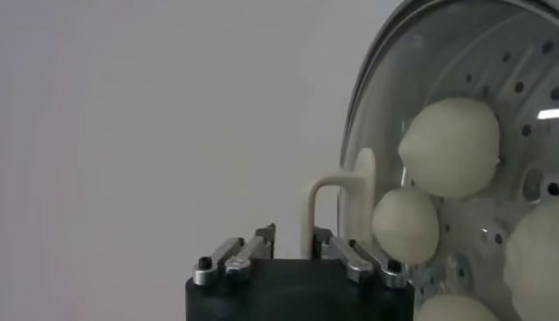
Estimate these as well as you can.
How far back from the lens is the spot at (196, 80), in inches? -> 17.9 in.
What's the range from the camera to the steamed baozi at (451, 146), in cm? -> 16.8 cm.
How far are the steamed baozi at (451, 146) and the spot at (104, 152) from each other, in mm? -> 482 mm.
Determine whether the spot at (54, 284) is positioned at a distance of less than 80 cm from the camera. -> Yes.
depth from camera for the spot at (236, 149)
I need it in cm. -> 48.4 cm.
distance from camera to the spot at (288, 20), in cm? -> 45.3 cm.
